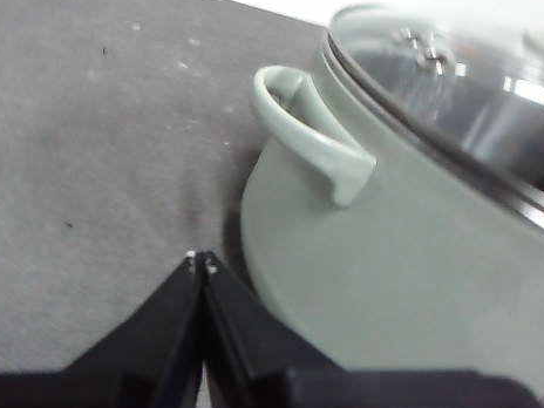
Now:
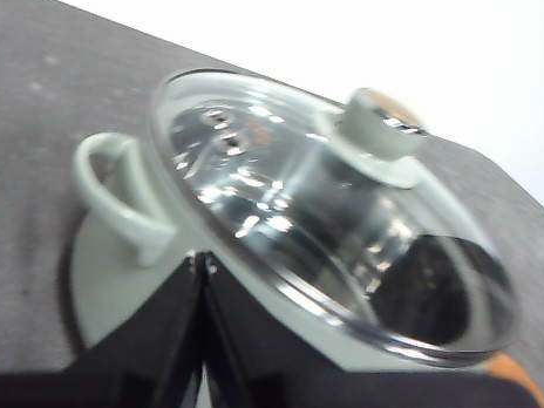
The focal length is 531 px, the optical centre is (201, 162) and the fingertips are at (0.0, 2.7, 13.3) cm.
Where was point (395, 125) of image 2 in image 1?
out of view
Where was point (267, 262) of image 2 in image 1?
[508, 184]
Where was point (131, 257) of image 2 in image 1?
[322, 196]
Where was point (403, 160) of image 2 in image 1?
out of view
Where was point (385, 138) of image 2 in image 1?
out of view
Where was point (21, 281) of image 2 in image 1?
[189, 241]
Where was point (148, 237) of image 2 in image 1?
[344, 168]
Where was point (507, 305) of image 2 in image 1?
out of view
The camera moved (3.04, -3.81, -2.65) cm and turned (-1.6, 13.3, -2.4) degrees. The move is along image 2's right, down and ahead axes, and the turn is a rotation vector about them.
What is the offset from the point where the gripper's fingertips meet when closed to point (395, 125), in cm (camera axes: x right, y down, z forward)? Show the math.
Same point in image 1: out of view, so can't triangulate
Depth: about 27.3 cm
Right of the camera = (x - centre x) * depth / focal length = (395 - 201) * 27.3 / 531 = 10.0 cm
Down from the camera = (y - centre y) * depth / focal length = (125 - 162) * 27.3 / 531 = -1.9 cm
From the fingertips = (right, down, depth) - fingertips = (10.0, -1.9, 27.3) - (0.0, 2.7, 13.3) = (10.0, -4.6, 14.0) cm
Between the fingers? no
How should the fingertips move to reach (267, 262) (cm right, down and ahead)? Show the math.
Same point in image 1: (508, 184)
Lens distortion: small
With the camera's turn undone = (508, 184) rotated by (1.6, -13.3, 2.4) degrees = (360, 177)
Disparity in x = 360 - 267 = 93 px
Pixels from centre = 360 - 201 = 159 px
Depth = (focal length * move right - pixels from centre * move ahead) / disparity = (531 * 3.04 - 159 * (-2.65)) / 93 = (1614.24 - (-421.35)) / 93 = 2035.59 / 93 = 21.9 cm
Right of the camera = (x - centre x) * depth / focal length = (267 - 201) * 21.9 / 531 = 2.7 cm
Down from the camera = (y - centre y) * depth / focal length = (262 - 162) * 21.9 / 531 = 4.1 cm
From the fingertips = (right, down, depth) - fingertips = (2.7, 4.1, 21.9) - (0.0, 2.7, 13.3) = (2.7, 1.4, 8.6) cm
Between the fingers? no
